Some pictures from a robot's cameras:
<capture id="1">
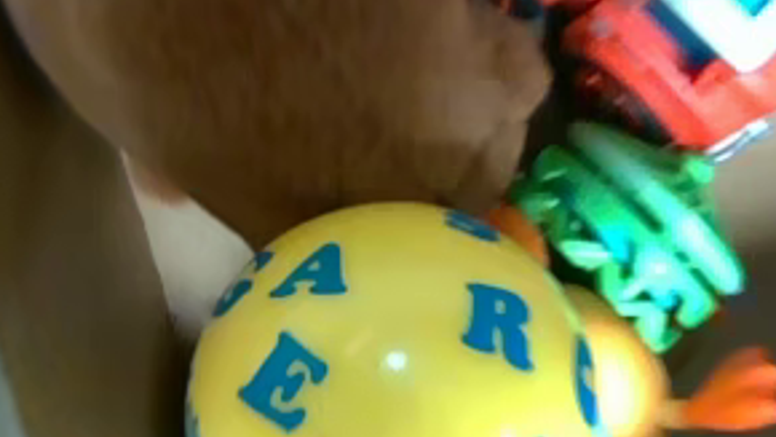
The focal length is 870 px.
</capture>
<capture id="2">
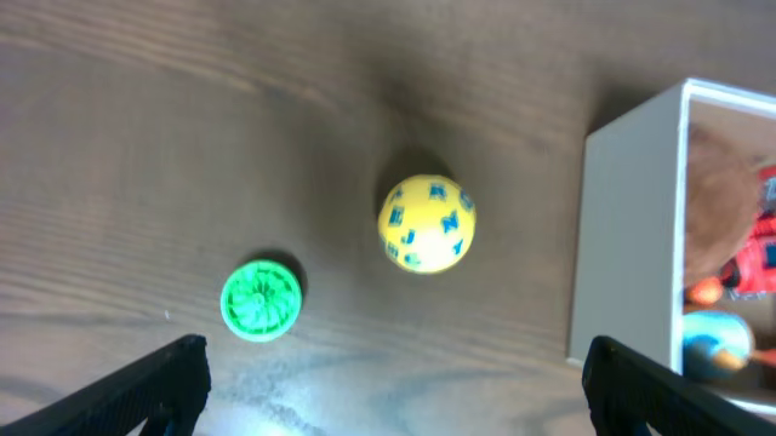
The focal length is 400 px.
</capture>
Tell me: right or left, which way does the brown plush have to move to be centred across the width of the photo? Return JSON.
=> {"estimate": "left"}
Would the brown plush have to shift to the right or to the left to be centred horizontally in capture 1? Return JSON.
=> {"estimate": "right"}
